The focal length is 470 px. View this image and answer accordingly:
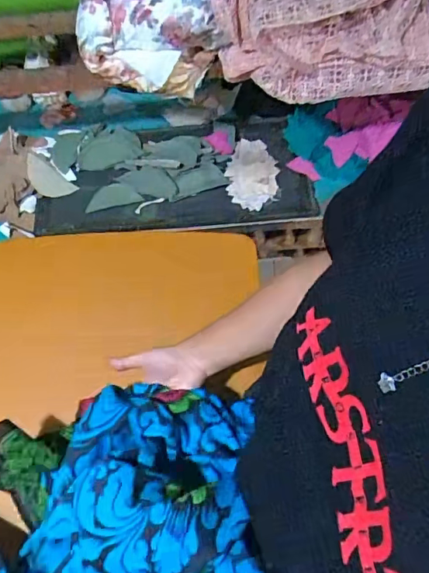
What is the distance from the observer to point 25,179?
2.963 ft

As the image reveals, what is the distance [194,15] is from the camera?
23.20 inches

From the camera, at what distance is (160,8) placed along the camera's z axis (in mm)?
595

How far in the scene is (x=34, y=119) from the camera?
997 mm

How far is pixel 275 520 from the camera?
1.898 feet

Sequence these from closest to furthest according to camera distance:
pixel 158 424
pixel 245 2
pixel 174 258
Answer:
pixel 158 424, pixel 245 2, pixel 174 258

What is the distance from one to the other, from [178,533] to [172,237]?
17.26 inches

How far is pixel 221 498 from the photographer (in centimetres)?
51.2

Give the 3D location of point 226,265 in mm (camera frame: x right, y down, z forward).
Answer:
(20, -36, 799)

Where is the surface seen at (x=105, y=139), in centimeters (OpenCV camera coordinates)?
(-22.7, -30.6, 95.9)

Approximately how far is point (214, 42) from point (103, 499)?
0.583 m

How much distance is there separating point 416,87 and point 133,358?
527 mm

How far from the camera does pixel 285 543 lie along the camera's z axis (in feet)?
1.858

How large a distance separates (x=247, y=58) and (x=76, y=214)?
1.445 ft

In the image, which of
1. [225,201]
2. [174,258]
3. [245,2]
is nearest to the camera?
[245,2]

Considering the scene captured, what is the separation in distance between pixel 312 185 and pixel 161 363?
0.496m

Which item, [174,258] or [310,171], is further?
[310,171]

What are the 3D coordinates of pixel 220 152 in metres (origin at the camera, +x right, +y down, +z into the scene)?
(0.012, -0.264, 0.909)

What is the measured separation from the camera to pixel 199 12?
591 mm

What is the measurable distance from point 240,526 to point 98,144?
0.751m

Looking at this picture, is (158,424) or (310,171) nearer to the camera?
(158,424)

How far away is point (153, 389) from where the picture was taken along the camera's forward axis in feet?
1.866

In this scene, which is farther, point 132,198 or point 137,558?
point 132,198
